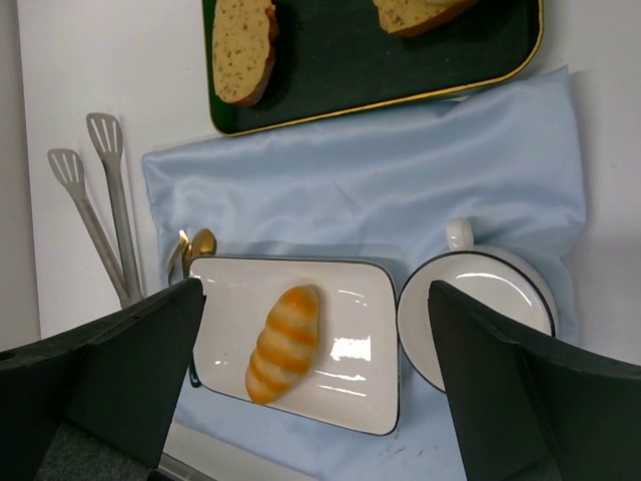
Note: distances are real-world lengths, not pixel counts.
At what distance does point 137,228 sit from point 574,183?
51.0 centimetres

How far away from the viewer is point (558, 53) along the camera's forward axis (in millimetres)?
271

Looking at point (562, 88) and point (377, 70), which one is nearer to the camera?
point (562, 88)

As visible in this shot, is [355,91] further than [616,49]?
Yes

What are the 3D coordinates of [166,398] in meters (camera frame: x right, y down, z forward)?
(-0.050, 0.049, 0.120)

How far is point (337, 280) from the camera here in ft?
1.15

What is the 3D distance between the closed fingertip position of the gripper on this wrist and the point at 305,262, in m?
0.21

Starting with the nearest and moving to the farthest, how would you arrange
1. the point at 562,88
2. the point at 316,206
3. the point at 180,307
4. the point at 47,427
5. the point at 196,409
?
1. the point at 47,427
2. the point at 180,307
3. the point at 562,88
4. the point at 316,206
5. the point at 196,409

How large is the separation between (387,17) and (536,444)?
12.36 inches

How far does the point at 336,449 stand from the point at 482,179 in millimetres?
293

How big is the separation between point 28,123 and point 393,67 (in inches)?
26.37

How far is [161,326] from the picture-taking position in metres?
0.12

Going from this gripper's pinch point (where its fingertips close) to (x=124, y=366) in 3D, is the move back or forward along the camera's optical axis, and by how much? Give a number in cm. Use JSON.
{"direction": "back", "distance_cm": 5.2}

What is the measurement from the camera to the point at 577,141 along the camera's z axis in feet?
0.84

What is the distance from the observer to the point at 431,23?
0.30m

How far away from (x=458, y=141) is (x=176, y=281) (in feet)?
1.21

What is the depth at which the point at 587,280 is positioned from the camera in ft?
0.90

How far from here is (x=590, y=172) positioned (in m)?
0.27

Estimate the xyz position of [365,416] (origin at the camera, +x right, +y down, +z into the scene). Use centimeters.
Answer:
(3.2, 15.9, 34.8)

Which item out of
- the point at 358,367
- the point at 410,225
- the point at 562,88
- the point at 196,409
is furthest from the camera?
the point at 196,409

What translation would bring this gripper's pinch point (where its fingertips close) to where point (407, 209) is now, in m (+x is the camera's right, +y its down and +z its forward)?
(0.071, -0.042, 0.179)

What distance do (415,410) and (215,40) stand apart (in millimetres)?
406

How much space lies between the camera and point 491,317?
102 mm

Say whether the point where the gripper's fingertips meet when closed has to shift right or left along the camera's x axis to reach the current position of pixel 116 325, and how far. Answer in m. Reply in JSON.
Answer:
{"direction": "left", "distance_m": 0.047}

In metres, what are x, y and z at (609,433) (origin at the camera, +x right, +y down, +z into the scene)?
(0.039, 0.027, 0.054)

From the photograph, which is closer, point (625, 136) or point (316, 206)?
point (625, 136)

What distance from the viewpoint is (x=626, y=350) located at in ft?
0.87
